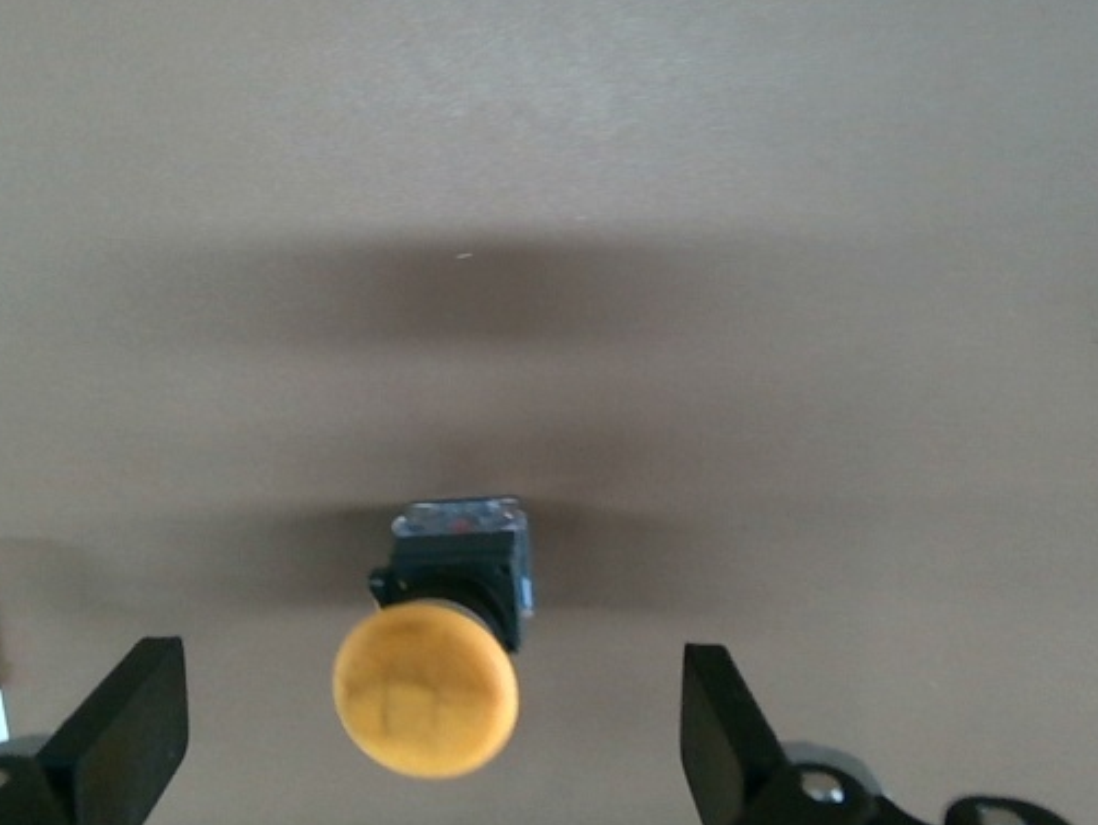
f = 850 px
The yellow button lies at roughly 172 millimetres from the camera.
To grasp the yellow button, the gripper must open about 38 millimetres.
